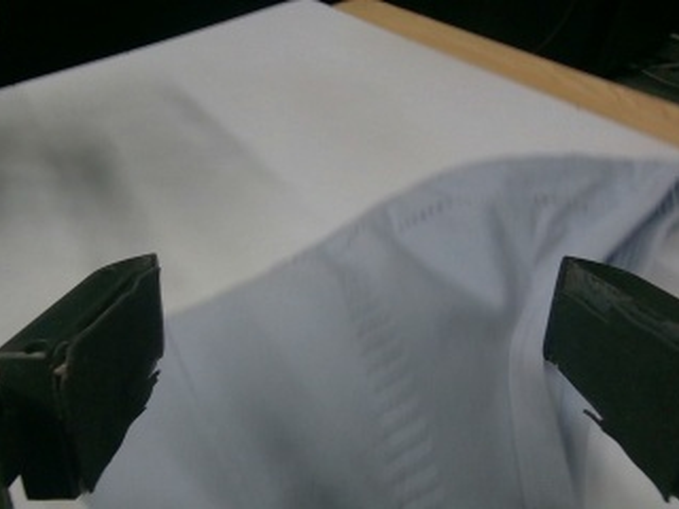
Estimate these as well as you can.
| estimated depth of the spot at pixel x=620, y=96 | 43.8 cm |
| estimated depth of the spot at pixel x=228, y=480 | 17.5 cm |
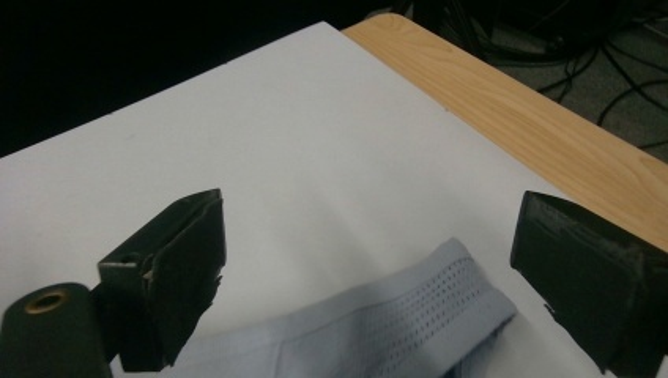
| estimated depth of the spot at pixel x=621, y=185 | 24.9 cm |
| estimated depth of the spot at pixel x=311, y=301 | 20.1 cm |
